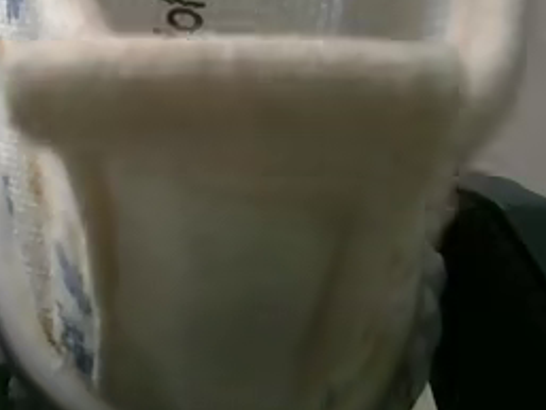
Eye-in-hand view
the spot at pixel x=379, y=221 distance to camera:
6 cm
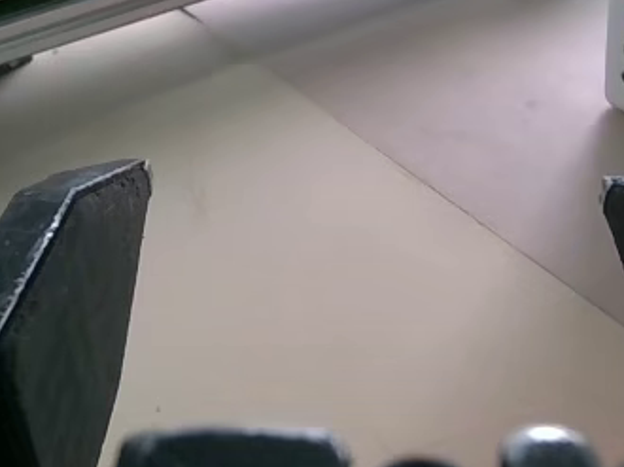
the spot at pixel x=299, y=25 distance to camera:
43 cm
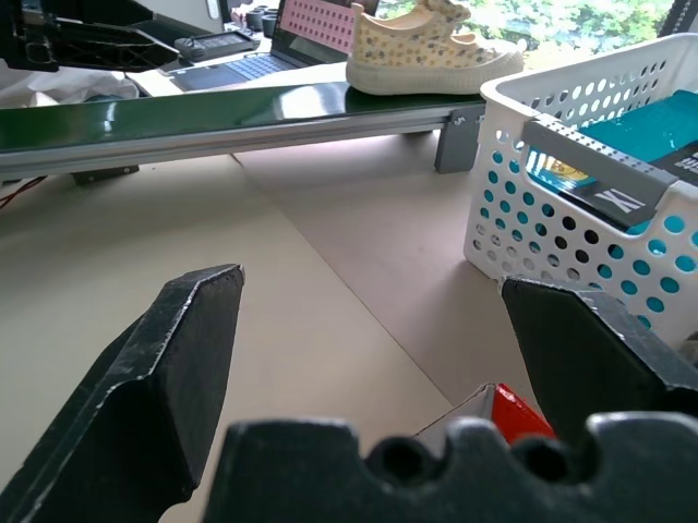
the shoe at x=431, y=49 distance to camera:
39 cm
